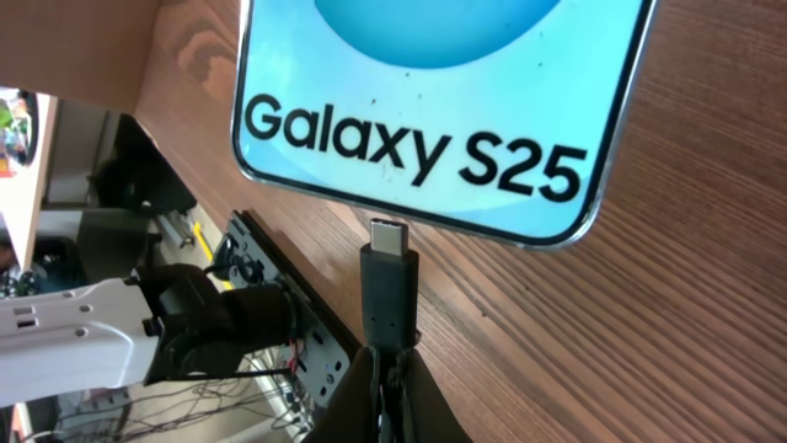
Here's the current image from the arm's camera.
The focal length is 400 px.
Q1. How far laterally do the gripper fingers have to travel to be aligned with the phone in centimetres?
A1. Around 0.7 centimetres to the right.

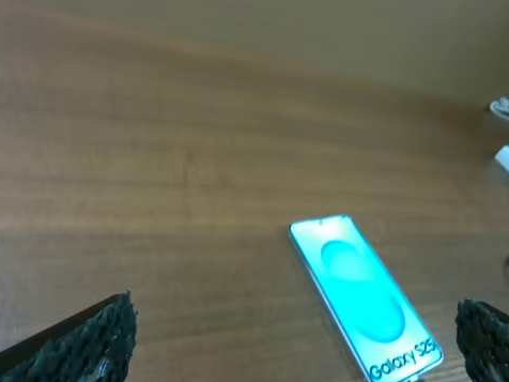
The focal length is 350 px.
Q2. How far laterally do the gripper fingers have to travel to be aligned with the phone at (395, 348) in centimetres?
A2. Around 6.5 centimetres to the right.

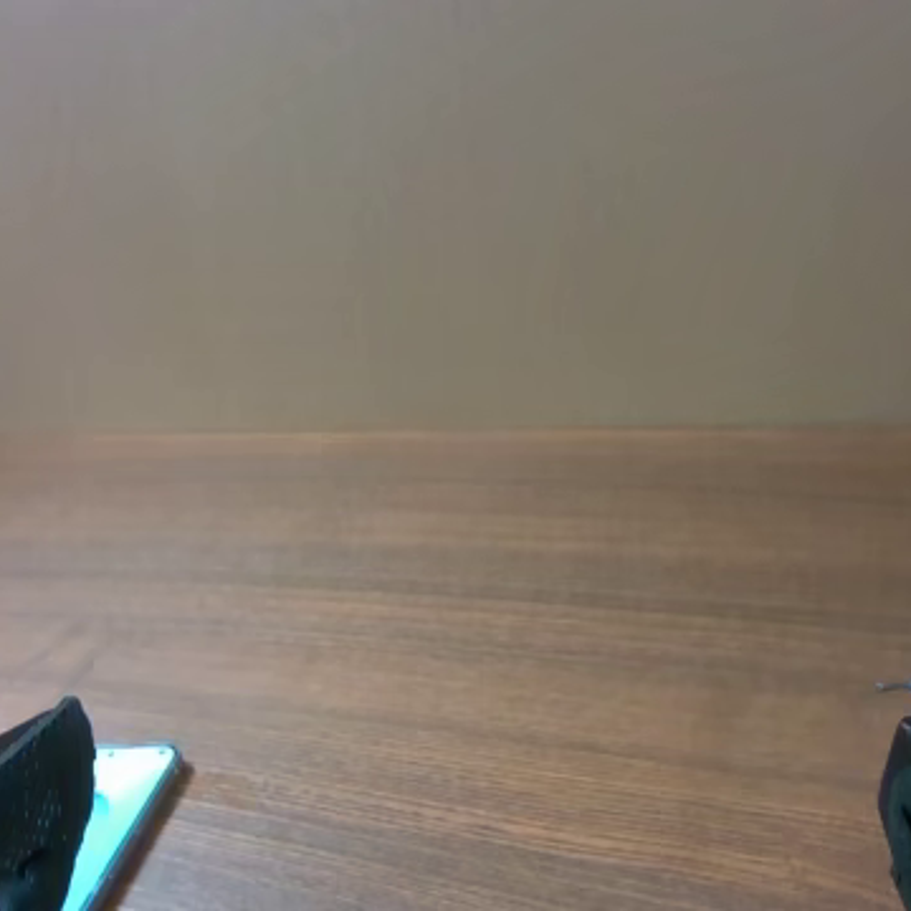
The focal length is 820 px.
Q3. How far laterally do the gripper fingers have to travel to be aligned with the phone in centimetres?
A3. Around 15.6 centimetres to the left.

